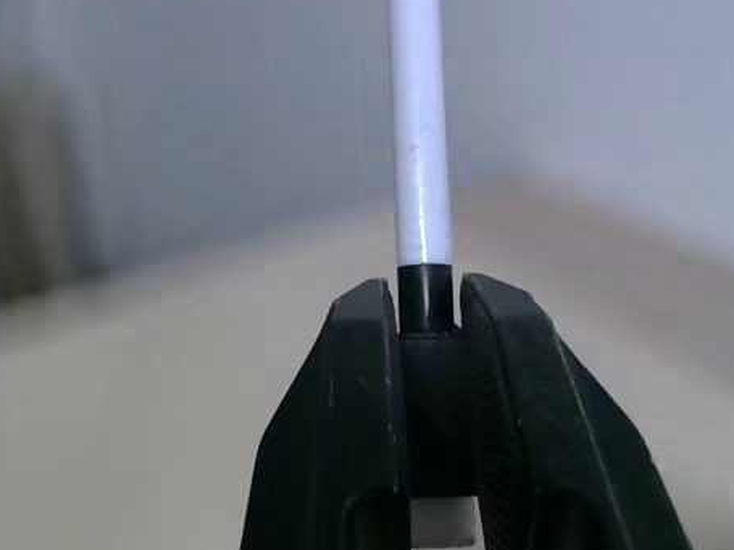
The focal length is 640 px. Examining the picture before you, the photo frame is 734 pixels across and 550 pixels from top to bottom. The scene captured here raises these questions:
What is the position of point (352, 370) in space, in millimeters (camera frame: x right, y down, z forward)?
(-2, 10, 70)

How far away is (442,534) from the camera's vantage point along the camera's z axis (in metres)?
0.082

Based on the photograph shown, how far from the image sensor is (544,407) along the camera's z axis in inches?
2.56

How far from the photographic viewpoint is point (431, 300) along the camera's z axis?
3.64 inches

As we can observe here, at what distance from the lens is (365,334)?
0.248ft

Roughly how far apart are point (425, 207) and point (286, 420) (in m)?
0.042

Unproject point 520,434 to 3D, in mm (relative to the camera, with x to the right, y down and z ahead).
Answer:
(15, 16, 63)

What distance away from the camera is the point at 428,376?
0.082 meters

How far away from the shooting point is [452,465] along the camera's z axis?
8.0 centimetres

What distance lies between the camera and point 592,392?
69 mm

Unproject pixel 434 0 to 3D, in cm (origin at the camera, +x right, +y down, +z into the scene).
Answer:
(1.1, -4.4, 10.1)

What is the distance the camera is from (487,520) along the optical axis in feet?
0.239

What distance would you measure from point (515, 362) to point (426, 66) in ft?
0.169

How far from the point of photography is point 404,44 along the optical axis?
0.325 feet
